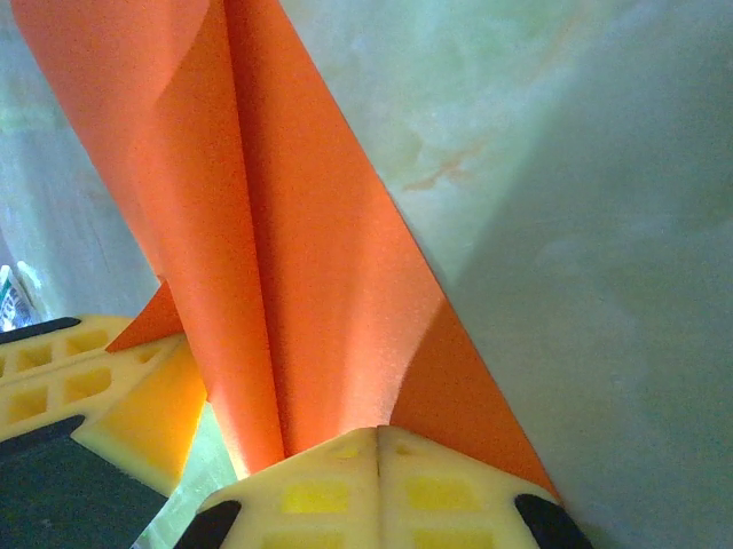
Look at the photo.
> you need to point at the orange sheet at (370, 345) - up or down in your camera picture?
up
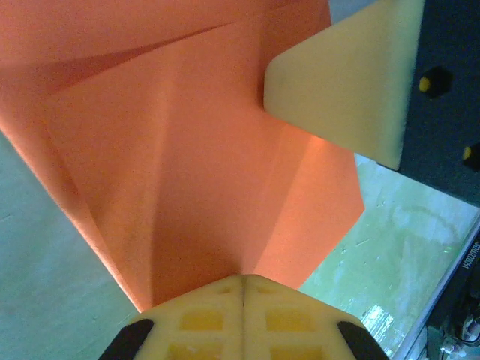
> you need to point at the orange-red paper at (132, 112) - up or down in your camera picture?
up
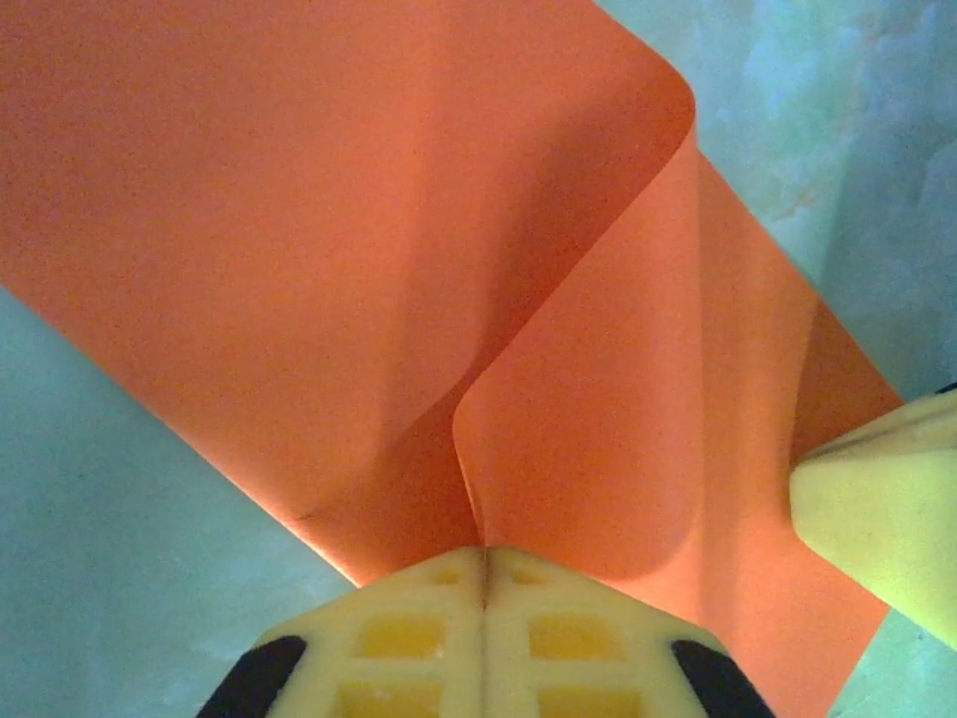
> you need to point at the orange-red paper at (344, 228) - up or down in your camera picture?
up
